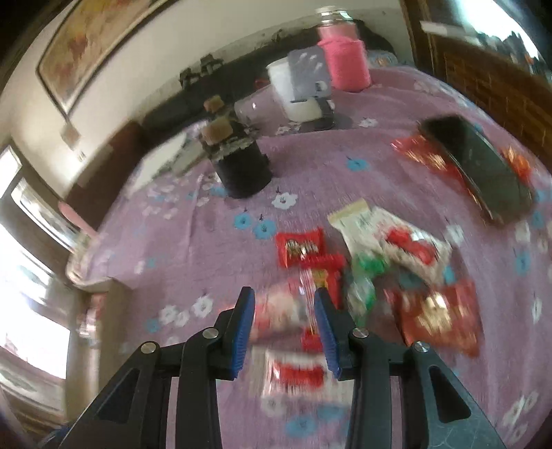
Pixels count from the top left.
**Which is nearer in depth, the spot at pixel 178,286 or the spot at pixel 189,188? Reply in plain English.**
Pretty sure it's the spot at pixel 178,286.

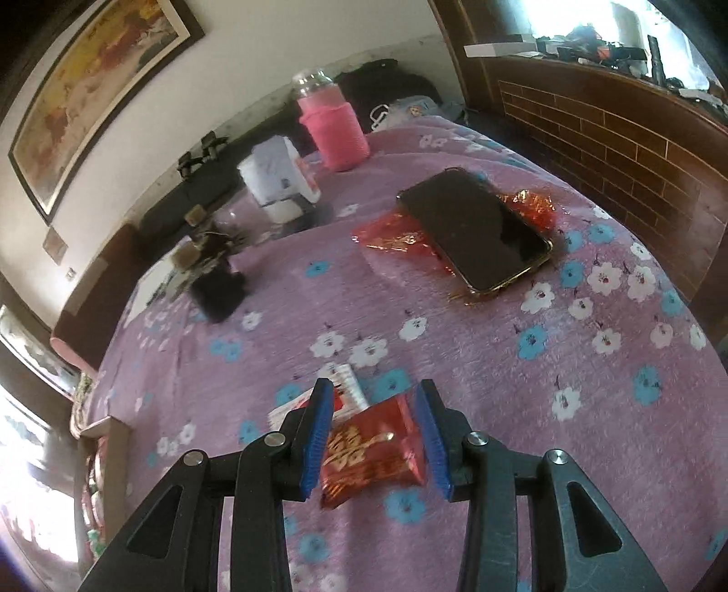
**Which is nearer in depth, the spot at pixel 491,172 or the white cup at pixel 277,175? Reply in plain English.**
Pretty sure it's the spot at pixel 491,172.

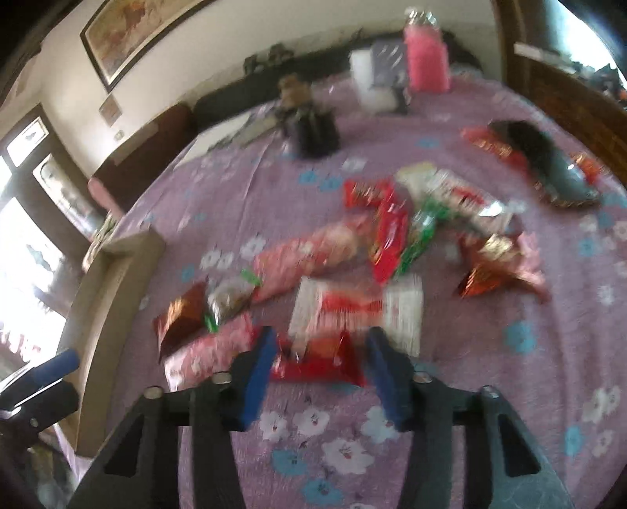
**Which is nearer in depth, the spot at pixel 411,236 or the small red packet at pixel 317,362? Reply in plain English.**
Pretty sure it's the small red packet at pixel 317,362.

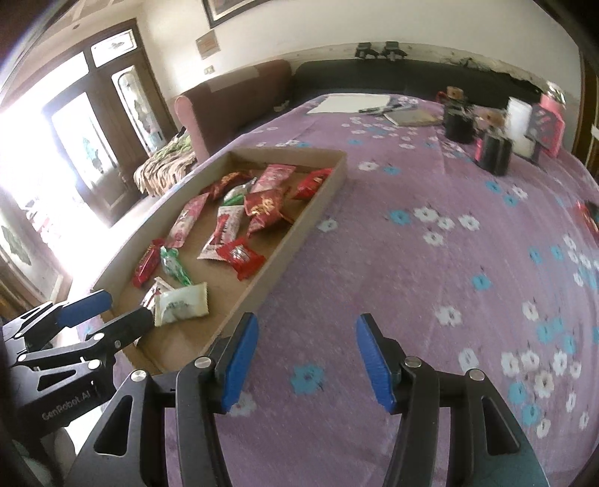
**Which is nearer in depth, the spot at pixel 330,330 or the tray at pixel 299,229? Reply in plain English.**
Pretty sure it's the spot at pixel 330,330.

